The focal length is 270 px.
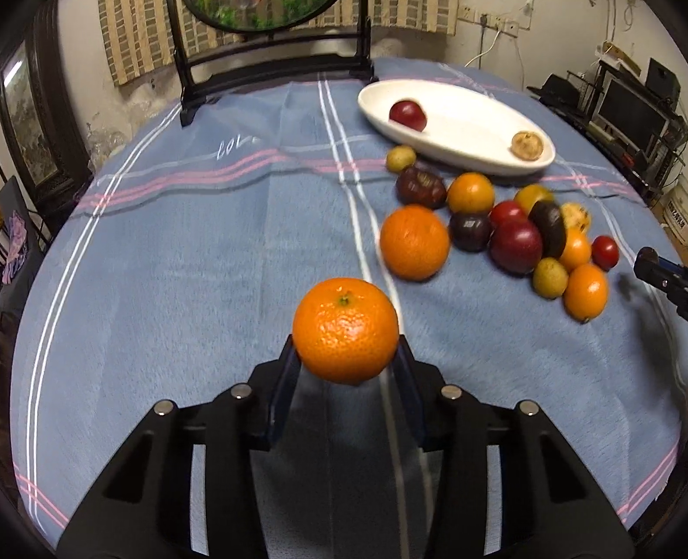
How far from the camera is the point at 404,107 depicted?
0.230 meters

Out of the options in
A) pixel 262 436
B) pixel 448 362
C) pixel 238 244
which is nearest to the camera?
pixel 262 436

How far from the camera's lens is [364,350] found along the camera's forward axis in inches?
3.76

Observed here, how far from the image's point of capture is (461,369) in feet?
0.423

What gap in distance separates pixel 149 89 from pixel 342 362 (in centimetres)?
138.1

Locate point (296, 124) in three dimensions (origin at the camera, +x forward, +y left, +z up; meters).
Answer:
(0.286, 0.059, 0.189)

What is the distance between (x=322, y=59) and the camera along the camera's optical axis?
1.217 ft

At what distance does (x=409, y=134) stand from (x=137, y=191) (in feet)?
0.974

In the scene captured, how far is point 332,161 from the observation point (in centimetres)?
24.1

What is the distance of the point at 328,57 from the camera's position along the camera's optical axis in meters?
0.371

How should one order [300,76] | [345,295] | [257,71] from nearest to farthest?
1. [345,295]
2. [257,71]
3. [300,76]

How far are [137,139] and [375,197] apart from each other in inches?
16.96

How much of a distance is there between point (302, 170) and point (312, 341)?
6.52 inches

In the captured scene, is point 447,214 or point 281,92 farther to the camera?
point 281,92

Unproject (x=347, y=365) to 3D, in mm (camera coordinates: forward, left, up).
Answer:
(95, -1, -32)

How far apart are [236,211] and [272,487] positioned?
0.632 feet

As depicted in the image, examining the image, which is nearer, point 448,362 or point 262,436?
point 262,436

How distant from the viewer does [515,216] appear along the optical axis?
16.8 cm

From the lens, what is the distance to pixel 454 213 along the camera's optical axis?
17.8 cm

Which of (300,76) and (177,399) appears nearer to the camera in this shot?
(177,399)

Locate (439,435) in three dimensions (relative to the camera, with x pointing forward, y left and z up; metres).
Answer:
(0.064, -0.027, -0.045)

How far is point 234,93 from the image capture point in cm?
39.8

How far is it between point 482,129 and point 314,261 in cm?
30.1
